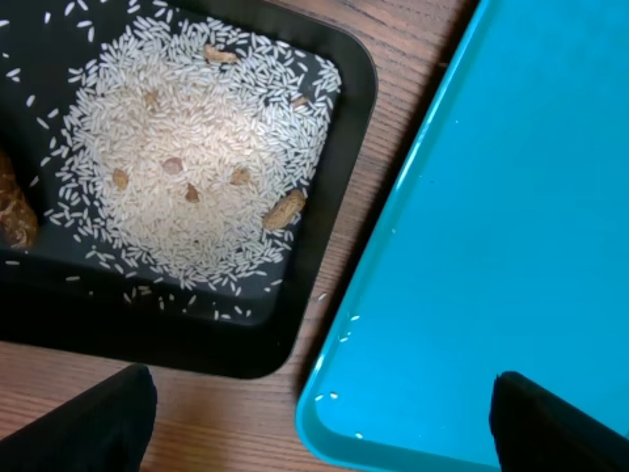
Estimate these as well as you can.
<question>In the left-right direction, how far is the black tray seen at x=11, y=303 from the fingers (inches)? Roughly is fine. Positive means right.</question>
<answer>-7</answer>
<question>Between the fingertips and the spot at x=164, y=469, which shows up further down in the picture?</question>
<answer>the spot at x=164, y=469</answer>
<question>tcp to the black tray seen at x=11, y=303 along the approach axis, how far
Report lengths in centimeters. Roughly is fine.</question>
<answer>12</answer>
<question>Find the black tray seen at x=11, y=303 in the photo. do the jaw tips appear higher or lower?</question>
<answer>lower</answer>
